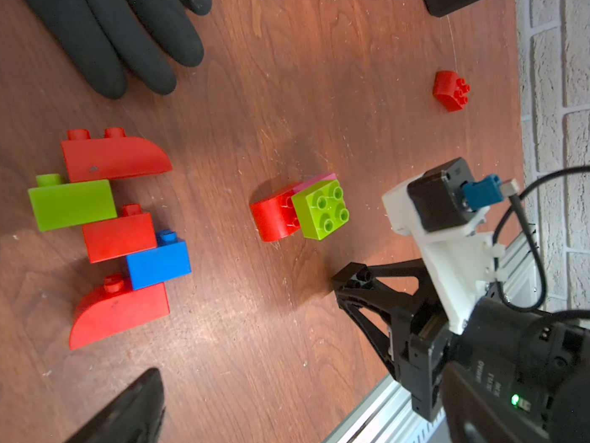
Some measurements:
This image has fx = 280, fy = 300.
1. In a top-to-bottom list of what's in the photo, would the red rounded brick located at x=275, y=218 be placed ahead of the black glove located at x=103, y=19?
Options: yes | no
no
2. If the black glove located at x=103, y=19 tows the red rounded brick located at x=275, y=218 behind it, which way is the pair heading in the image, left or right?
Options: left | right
left
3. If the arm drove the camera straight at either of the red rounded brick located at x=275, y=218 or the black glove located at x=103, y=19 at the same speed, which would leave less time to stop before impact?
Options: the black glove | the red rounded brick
the black glove
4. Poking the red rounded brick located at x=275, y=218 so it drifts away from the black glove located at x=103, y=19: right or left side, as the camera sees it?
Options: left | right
left
